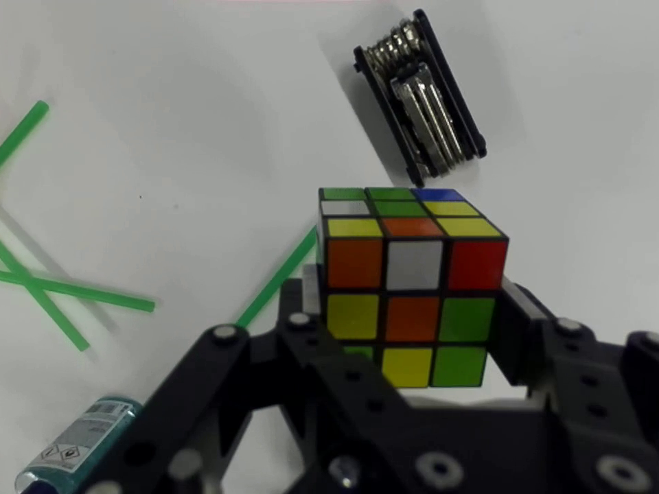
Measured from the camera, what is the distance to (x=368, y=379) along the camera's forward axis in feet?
0.313

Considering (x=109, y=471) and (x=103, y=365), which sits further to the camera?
(x=103, y=365)

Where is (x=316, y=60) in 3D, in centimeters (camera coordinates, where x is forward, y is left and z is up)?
(29.0, 0.8, 11.5)

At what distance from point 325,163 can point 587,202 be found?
6.25 inches

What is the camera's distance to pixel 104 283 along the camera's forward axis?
0.350 meters

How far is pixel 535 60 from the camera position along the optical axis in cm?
27.5

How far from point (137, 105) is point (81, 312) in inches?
6.66

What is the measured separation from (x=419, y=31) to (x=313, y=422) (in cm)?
22.2

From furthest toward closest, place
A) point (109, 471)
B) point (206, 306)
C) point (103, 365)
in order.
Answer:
point (103, 365), point (206, 306), point (109, 471)

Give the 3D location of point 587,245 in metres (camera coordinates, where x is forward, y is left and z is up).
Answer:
(0.297, -0.156, 0.001)

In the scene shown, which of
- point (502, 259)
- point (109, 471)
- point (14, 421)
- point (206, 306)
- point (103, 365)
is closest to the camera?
point (109, 471)

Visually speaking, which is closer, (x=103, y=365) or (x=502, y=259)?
(x=502, y=259)

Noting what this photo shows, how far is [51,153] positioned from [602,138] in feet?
1.186

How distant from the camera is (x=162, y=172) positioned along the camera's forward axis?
321 millimetres

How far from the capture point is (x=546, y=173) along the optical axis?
28.9 centimetres

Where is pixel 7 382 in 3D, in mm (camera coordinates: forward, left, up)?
(387, 278, -117)

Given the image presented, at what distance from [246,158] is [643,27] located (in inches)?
9.27

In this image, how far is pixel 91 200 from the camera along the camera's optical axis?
33.4 centimetres

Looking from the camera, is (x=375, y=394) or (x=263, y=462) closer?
(x=375, y=394)

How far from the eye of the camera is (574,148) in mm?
284

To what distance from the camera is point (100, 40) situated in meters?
0.304

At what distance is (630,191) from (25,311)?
43.8 cm

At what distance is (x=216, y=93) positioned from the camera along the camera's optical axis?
30.3 centimetres
